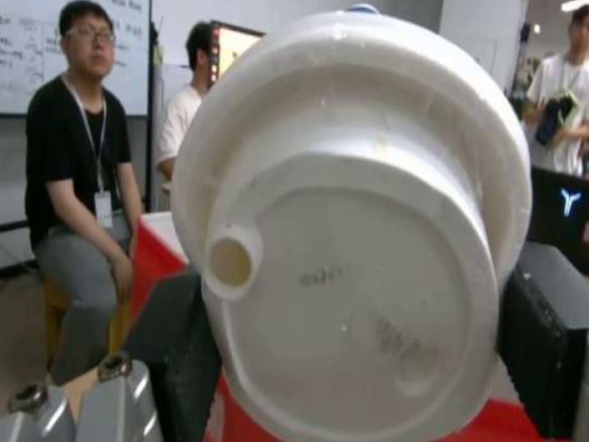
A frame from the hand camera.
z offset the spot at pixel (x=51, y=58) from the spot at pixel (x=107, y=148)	1.7 ft
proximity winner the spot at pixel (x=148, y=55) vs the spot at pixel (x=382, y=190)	the spot at pixel (x=382, y=190)
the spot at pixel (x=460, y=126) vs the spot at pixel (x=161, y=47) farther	the spot at pixel (x=161, y=47)
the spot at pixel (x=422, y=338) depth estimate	0.3 ft
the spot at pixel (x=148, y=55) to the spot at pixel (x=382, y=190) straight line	9.7 ft
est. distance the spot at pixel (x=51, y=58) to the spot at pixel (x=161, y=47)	2.4 ft
